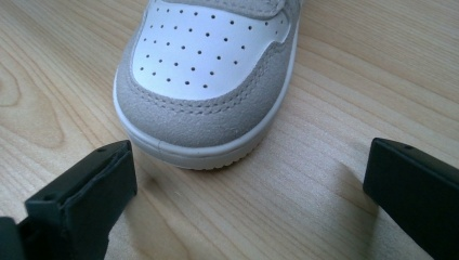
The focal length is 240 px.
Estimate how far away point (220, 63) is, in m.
0.085
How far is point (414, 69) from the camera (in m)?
0.132
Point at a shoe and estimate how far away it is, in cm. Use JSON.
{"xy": [206, 66], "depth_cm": 8.4}
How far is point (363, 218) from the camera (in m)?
0.098
